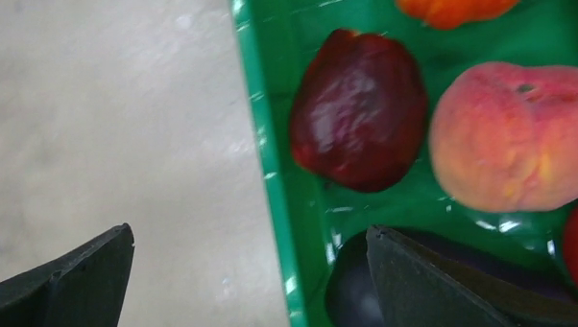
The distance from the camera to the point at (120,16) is 31 cm.
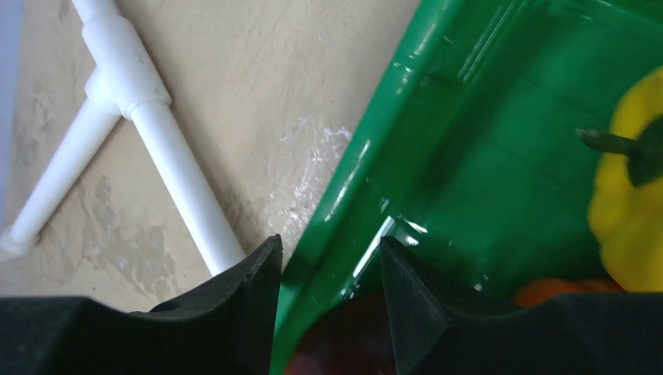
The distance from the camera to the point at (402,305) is 10 cm.
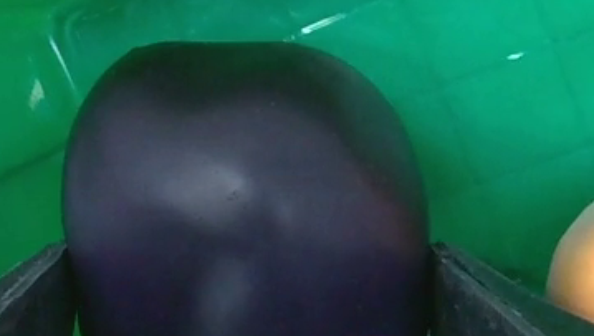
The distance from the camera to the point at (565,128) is 17 cm.
